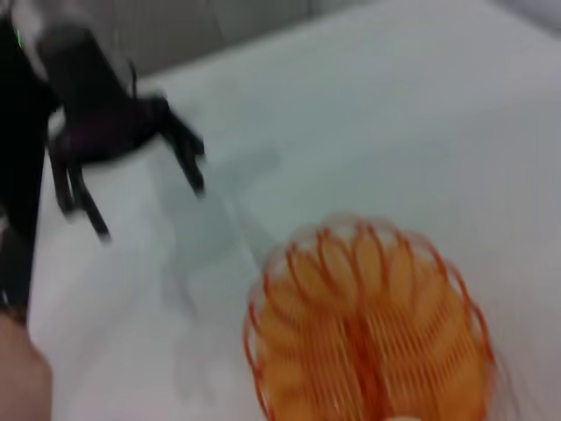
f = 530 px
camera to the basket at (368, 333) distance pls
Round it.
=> 0.34 m
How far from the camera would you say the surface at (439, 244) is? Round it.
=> 0.43 m
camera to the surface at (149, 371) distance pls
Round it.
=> 0.40 m
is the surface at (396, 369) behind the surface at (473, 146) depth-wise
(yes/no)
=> No
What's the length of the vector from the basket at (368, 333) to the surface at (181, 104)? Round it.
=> 0.44 m
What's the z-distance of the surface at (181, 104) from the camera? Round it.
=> 0.68 m
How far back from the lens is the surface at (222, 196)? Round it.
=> 0.53 m
